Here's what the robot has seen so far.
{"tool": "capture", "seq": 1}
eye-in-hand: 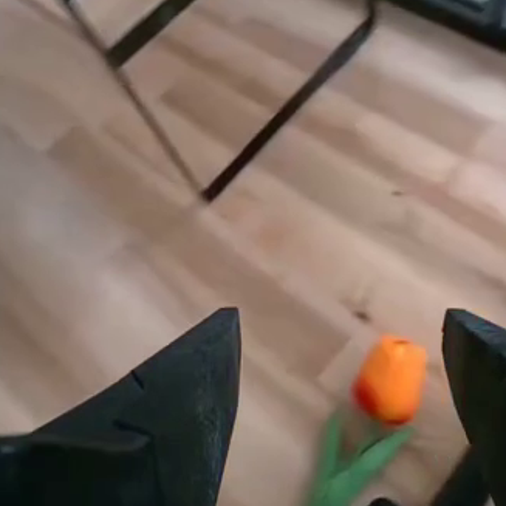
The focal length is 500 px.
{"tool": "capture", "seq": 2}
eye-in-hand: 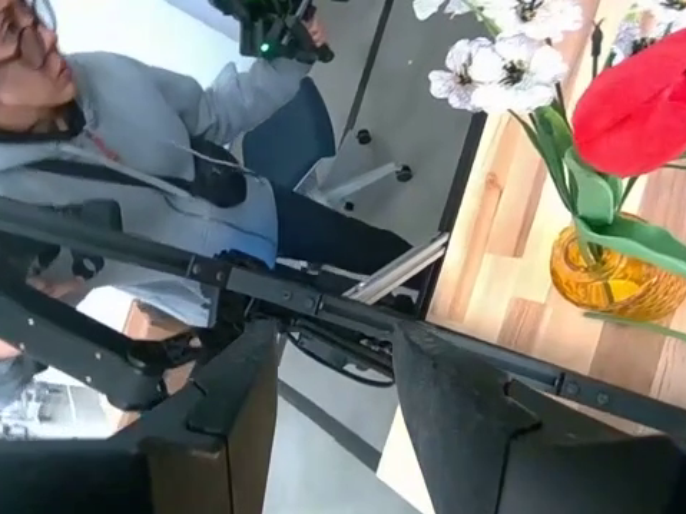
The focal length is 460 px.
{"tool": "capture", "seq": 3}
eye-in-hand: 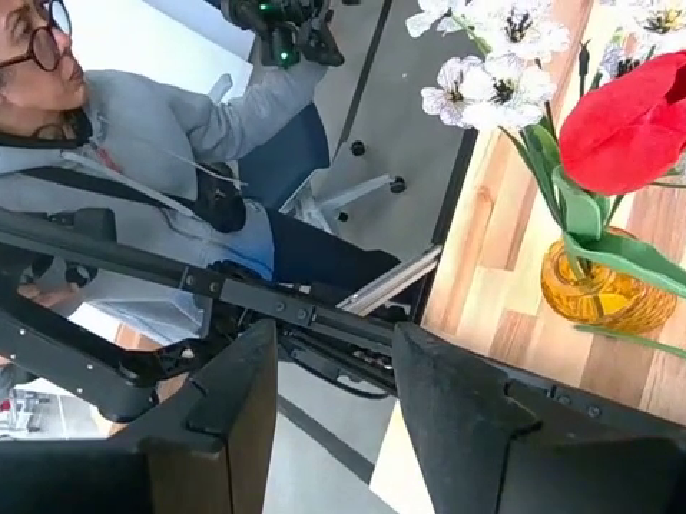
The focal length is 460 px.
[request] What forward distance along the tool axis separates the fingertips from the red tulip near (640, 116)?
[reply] 2.2 cm
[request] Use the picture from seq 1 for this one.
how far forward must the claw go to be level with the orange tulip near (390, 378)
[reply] 12.5 cm
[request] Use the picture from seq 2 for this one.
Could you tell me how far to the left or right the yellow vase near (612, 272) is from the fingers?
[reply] Right 19.7 cm
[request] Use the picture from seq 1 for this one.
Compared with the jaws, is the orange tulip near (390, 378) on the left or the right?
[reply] Right
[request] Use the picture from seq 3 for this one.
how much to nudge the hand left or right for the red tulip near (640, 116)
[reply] Right 7.3 cm
